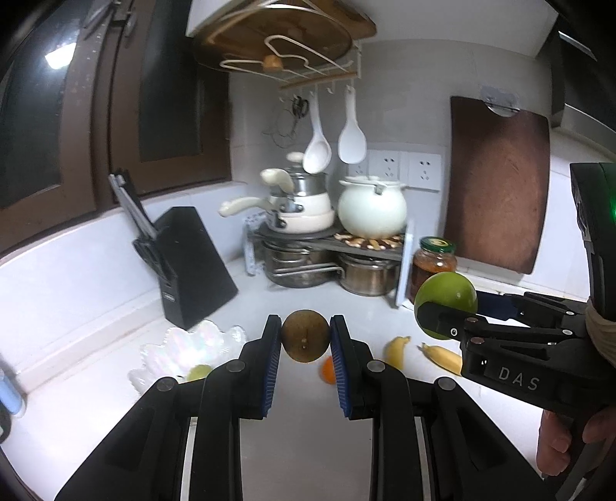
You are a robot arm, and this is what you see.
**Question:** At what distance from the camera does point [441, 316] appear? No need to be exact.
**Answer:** around 13 centimeters

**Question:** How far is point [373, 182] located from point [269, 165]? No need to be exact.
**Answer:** around 35 centimeters

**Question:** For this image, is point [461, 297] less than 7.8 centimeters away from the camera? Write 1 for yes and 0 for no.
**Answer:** 0

